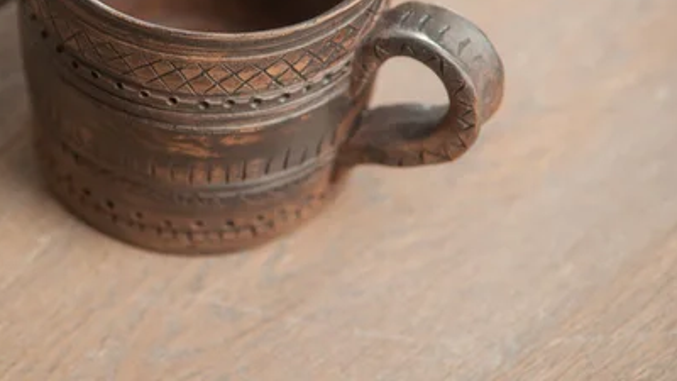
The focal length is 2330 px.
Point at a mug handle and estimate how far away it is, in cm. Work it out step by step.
Position in the image: (417, 119)
Edges: (388, 165), (461, 17)
Apparent size = √((461 - 388)² + (165 - 17)²) = 165 px
Actual size ≈ 3.5 cm
Depth = focal length · actual size / apparent size = 2330 · 3.5 / 165 = 49.4 cm
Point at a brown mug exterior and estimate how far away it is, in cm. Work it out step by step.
Position in the image: (229, 90)
Edges: (22, 46), (496, 107)
Apparent size = √((496 - 22)² + (107 - 46)²) = 478 px
Actual size ≈ 10.2 cm
Depth = focal length · actual size / apparent size = 2330 · 10.2 / 478 = 49.7 cm
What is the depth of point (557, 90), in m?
0.568
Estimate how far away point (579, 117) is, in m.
0.564
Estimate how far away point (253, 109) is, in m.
0.486
